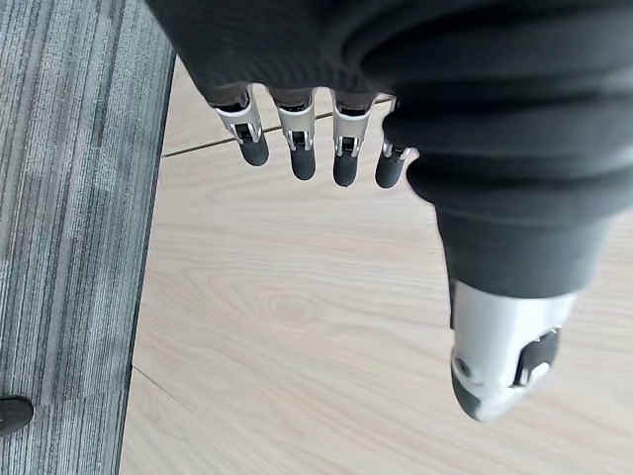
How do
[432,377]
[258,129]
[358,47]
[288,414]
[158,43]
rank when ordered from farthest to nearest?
[158,43] → [288,414] → [432,377] → [258,129] → [358,47]

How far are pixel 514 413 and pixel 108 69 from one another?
0.80 m

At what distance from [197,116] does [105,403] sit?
0.60 meters

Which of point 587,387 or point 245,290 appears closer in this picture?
point 587,387

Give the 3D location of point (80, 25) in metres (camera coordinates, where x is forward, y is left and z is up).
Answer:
(0.544, 0.431, 0.410)

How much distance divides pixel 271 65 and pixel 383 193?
246mm

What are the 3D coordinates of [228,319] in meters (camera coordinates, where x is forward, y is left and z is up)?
(0.446, 0.136, -0.091)

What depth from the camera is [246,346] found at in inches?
16.43

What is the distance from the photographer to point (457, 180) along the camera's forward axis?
61 millimetres

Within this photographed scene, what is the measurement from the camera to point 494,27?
0.137 ft

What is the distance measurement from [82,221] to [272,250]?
0.42 meters

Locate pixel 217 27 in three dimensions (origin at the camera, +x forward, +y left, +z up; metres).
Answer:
(0.066, 0.023, 0.049)

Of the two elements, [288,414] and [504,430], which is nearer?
[504,430]

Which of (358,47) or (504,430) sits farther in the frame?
(504,430)

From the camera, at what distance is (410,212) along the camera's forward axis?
28.9 centimetres

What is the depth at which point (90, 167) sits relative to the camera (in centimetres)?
57.5

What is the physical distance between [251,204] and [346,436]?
30.8cm

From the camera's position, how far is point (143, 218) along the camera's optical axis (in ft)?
2.15

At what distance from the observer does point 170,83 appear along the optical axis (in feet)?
2.22

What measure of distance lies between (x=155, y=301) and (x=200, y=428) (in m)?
0.25

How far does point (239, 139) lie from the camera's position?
157 mm

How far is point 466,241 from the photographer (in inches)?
2.61

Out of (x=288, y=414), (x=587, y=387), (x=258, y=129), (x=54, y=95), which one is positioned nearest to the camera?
(x=258, y=129)
